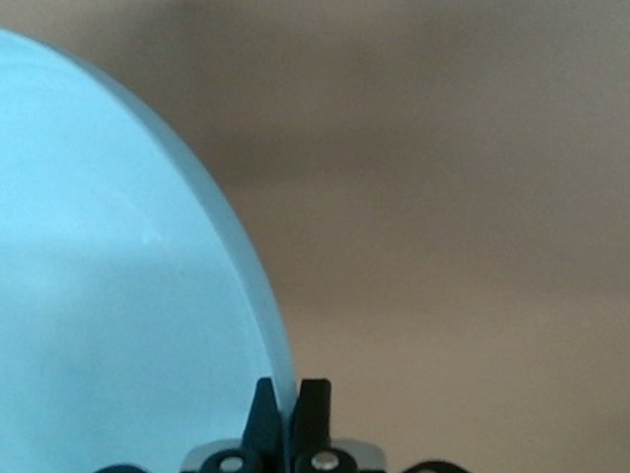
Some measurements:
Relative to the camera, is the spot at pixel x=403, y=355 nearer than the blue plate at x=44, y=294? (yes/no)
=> no
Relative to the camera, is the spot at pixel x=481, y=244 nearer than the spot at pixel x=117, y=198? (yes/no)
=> no
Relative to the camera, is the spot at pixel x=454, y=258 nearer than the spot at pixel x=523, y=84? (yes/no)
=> no
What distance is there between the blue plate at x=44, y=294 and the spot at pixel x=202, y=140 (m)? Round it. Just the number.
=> 0.21
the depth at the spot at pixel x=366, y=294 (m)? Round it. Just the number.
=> 0.45
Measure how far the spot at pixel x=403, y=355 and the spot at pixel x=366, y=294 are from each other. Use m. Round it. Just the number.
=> 0.06
